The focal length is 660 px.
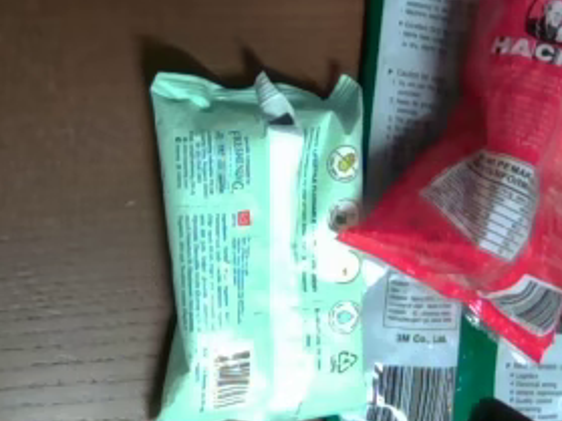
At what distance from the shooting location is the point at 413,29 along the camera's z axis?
0.848ft

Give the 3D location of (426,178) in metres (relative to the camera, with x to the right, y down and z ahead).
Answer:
(0.049, -0.011, 0.236)

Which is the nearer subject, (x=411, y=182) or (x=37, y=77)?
(x=37, y=77)

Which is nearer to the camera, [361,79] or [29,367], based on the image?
[29,367]

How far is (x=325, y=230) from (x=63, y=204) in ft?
0.30

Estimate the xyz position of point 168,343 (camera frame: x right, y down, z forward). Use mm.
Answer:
(-43, 50, 245)

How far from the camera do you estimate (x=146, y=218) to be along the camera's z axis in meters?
0.24

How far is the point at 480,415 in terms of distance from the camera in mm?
94

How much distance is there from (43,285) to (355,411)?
0.432 ft

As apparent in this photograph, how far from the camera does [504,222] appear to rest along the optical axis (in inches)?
8.71

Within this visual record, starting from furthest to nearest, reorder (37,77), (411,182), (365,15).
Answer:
(365,15)
(411,182)
(37,77)

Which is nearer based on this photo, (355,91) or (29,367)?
(29,367)

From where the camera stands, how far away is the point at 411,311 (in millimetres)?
269

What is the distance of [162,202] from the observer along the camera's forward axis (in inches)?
9.35

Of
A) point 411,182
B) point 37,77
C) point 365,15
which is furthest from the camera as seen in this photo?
point 365,15

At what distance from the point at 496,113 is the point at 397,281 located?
0.246 ft

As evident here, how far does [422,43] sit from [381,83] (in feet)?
0.07

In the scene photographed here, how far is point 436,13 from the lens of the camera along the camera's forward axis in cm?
26.1

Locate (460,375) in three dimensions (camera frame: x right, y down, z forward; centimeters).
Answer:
(7.2, 6.8, 28.1)

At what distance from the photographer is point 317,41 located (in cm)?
25.5

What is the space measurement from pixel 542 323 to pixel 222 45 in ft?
0.53

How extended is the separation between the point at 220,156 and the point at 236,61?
0.151ft

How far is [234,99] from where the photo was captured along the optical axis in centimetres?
22.6
